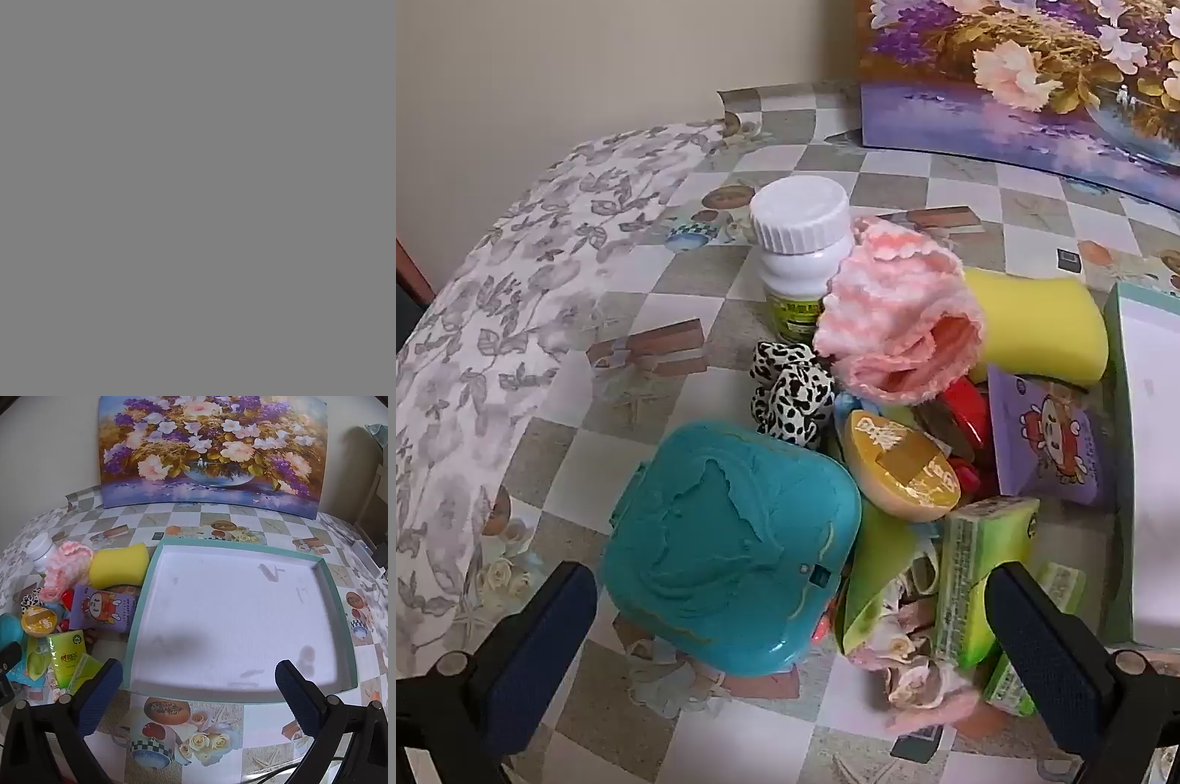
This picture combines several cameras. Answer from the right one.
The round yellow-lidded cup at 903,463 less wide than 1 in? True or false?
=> false
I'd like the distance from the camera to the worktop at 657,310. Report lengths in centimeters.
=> about 35.4 cm
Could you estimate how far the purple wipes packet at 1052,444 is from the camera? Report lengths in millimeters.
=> about 205 mm
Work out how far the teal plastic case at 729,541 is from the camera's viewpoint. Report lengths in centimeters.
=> about 17.1 cm
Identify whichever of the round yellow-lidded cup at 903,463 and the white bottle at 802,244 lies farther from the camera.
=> the white bottle
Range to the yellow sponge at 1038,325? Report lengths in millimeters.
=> about 248 mm
